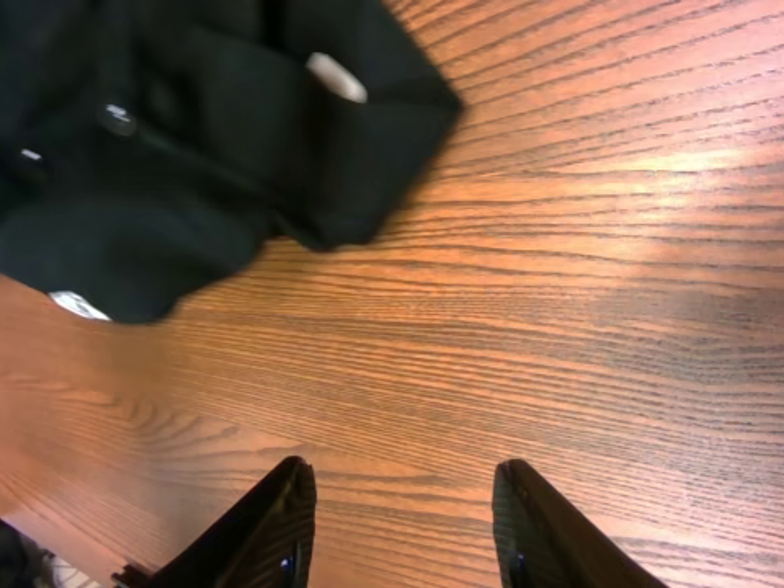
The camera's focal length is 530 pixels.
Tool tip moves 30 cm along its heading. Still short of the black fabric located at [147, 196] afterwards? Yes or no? No
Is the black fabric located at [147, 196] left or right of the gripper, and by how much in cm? Left by 11.8 cm
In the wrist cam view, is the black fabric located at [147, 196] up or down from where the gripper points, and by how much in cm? Up by 1.0 cm
